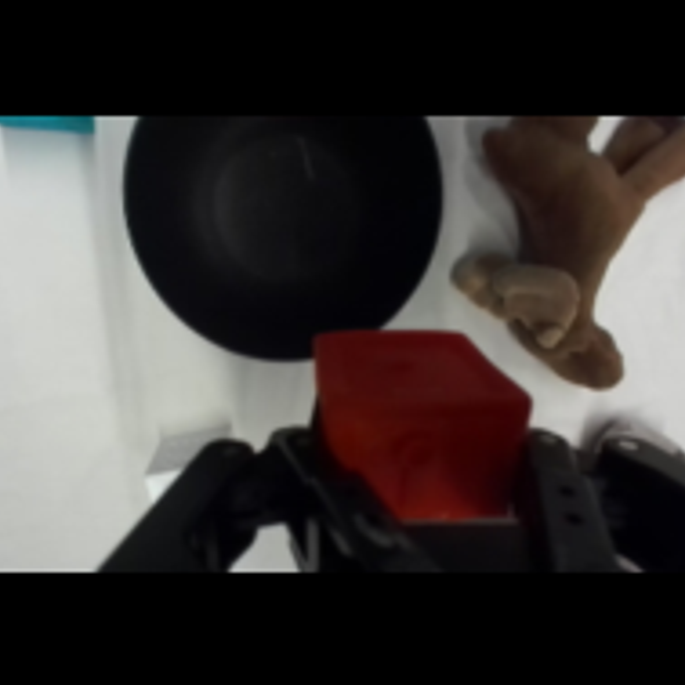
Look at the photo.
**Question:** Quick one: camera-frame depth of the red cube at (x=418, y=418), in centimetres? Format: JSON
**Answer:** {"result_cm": 10.7}

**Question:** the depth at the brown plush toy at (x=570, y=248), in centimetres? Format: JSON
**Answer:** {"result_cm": 28.4}

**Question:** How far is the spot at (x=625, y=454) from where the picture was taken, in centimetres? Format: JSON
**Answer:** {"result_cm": 11.1}

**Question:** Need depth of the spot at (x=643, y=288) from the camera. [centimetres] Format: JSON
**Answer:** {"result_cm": 35.1}

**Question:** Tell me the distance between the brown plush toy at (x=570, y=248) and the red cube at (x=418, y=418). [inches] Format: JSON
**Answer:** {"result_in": 9.0}

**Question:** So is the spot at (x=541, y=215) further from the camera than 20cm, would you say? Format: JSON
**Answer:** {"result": true}

